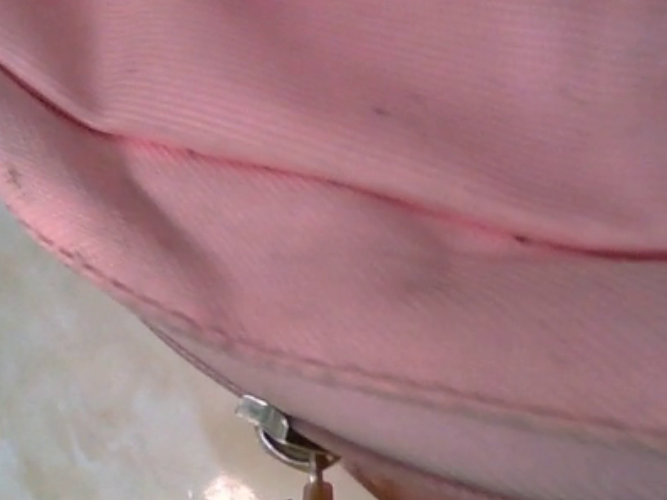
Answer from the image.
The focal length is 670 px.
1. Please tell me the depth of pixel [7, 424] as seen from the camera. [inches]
The camera is 7 inches from pixel [7, 424].
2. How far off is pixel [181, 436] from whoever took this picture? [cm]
15 centimetres.
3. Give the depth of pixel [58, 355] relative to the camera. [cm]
Its depth is about 17 centimetres.
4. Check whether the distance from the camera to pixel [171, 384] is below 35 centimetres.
Yes
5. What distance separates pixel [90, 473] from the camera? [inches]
That's 6 inches.
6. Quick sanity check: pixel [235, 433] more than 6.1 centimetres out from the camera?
Yes
